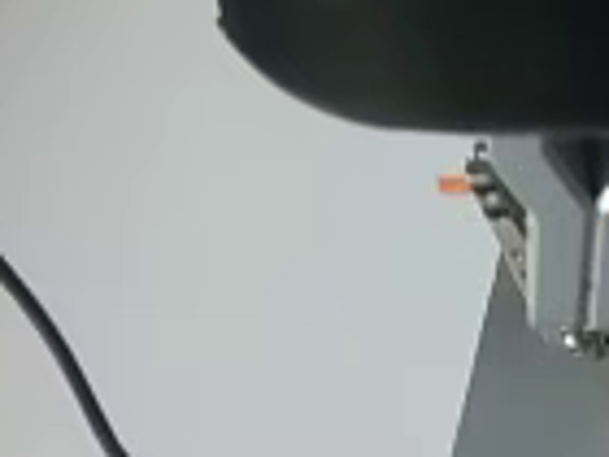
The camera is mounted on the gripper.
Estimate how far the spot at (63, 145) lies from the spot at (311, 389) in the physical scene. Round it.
About 0.5 m
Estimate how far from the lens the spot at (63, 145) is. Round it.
About 1.5 m
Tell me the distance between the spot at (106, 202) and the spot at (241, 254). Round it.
About 0.2 m
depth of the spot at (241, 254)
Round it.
About 1.3 m
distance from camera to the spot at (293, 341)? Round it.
About 1.2 m
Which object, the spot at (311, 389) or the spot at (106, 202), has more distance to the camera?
The spot at (106, 202)
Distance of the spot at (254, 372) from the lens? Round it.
About 1.2 m
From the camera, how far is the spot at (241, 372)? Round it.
About 1.2 m
